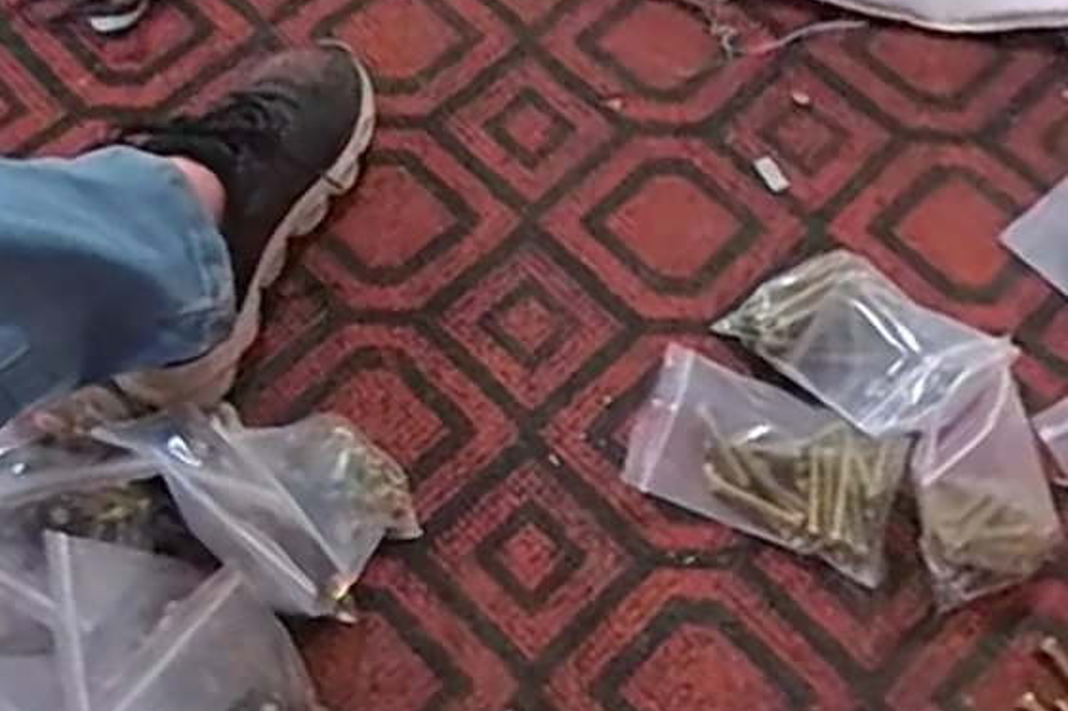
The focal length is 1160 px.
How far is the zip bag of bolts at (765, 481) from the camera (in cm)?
65.7
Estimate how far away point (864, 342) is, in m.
0.610
